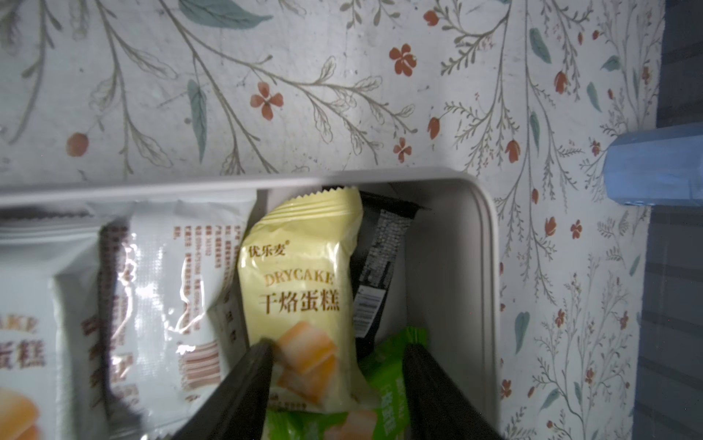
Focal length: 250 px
### The white packet at (52, 405), relative to the gripper: left side or right side?
left

